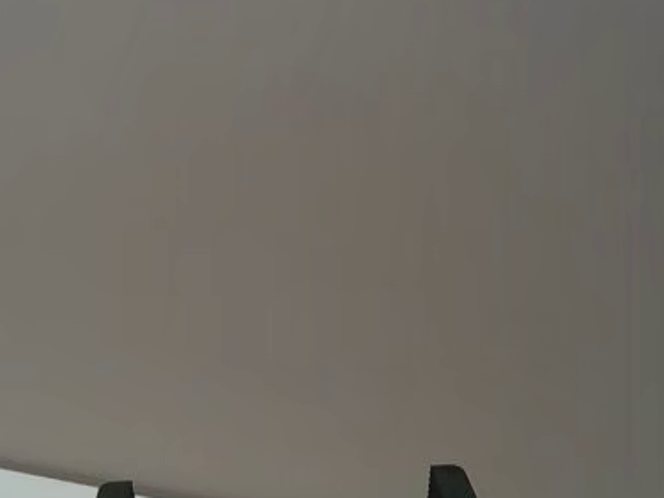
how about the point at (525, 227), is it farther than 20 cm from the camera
Yes.
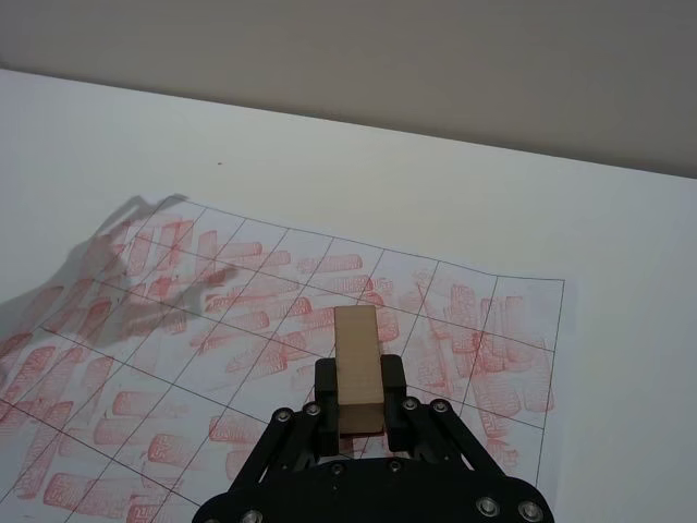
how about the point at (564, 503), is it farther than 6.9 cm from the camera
Yes.
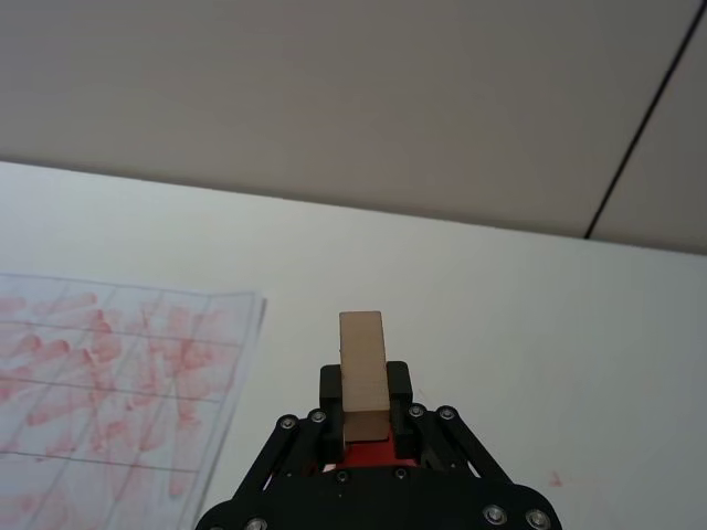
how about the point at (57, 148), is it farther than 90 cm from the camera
No.
